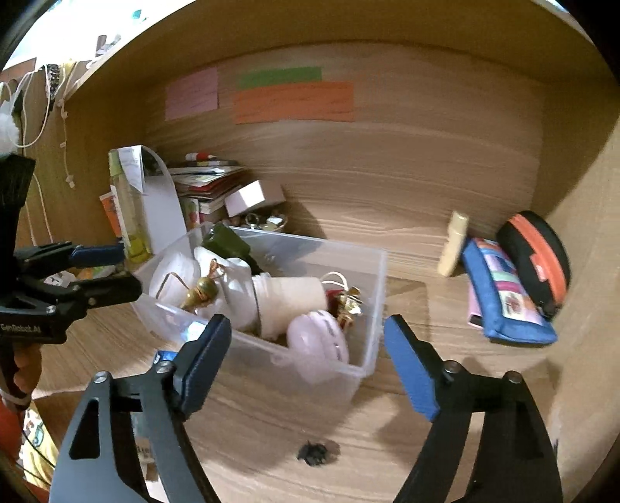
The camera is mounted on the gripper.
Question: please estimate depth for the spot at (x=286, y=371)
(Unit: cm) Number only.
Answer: 17.0

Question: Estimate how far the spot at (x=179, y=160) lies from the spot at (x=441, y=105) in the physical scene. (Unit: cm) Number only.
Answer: 49.0

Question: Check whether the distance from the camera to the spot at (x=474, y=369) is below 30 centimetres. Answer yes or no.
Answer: yes

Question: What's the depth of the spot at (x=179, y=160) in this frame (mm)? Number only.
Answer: 424

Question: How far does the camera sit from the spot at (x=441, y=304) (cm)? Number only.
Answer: 28.0

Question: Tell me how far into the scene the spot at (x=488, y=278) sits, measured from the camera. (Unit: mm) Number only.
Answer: 225

